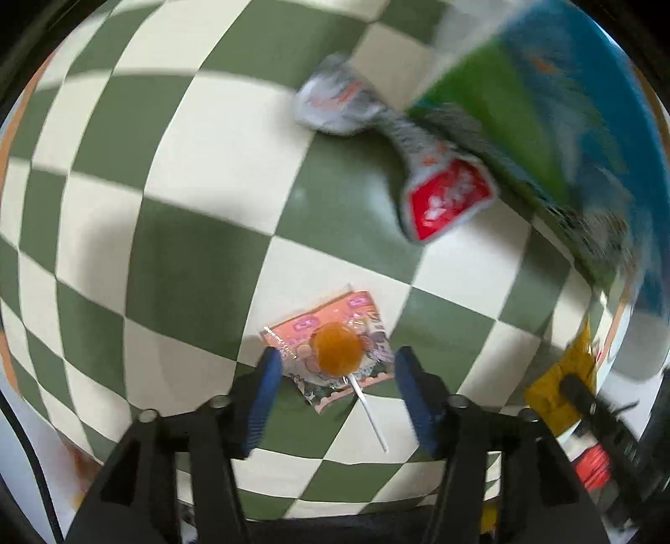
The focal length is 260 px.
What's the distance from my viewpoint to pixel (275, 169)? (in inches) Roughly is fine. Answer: 4 inches.
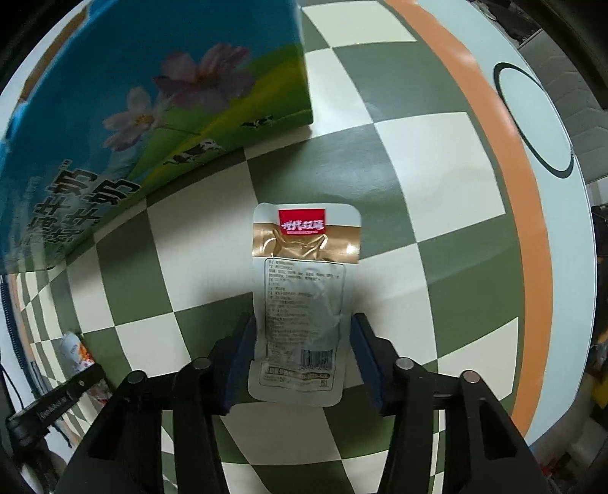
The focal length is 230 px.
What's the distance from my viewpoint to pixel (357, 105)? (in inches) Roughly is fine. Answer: 4 inches.
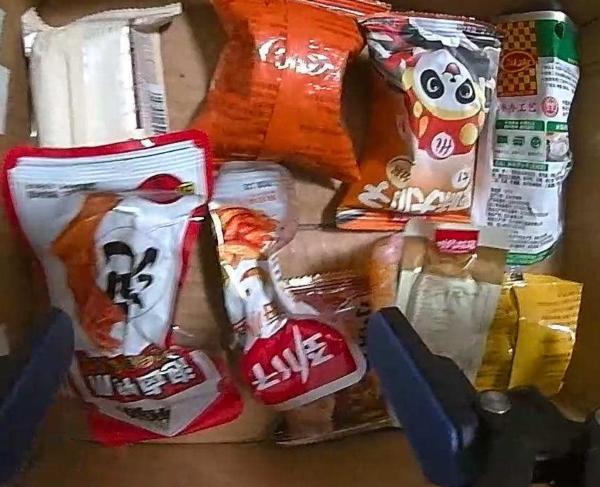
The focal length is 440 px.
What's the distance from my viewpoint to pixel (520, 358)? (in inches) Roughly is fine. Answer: 8 inches.
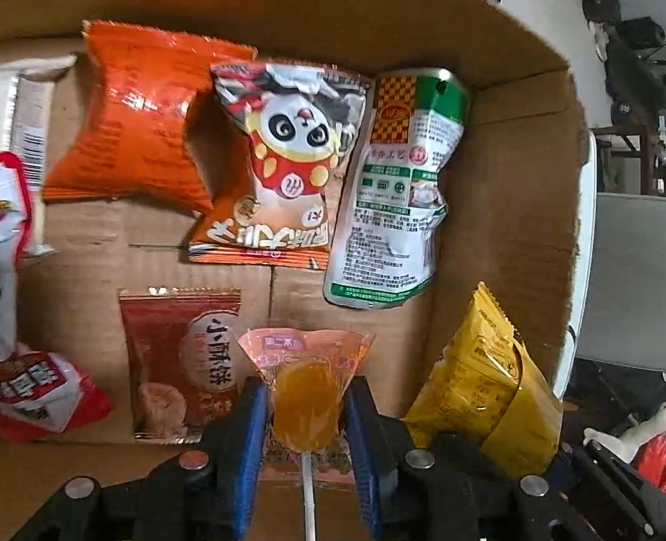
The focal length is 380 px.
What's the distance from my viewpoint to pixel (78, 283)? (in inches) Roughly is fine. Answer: 6 inches.
